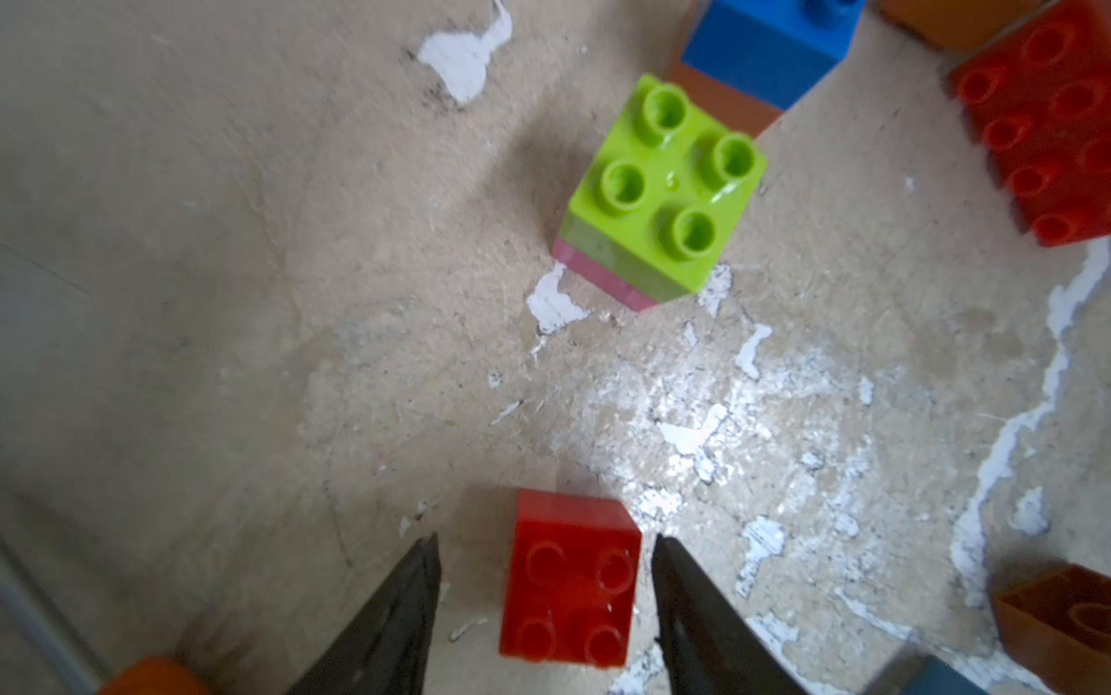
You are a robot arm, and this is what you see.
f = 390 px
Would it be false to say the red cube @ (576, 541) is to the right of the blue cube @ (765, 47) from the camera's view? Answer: yes
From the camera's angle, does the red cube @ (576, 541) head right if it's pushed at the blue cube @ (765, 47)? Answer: yes
